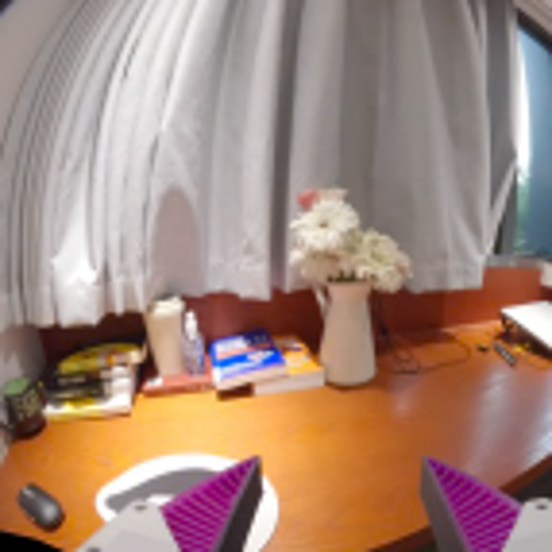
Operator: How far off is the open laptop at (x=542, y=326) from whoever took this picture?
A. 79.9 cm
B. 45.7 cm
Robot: A
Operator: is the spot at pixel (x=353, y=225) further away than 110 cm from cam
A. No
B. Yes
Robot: A
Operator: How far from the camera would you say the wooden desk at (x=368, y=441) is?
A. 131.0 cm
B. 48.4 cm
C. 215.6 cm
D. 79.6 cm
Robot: B
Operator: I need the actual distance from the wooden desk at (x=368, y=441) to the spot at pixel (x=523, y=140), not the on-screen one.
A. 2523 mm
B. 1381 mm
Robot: B
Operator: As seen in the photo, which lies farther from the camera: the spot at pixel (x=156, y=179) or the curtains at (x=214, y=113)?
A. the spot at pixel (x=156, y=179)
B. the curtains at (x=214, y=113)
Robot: B
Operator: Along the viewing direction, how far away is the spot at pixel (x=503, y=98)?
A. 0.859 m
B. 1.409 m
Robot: A
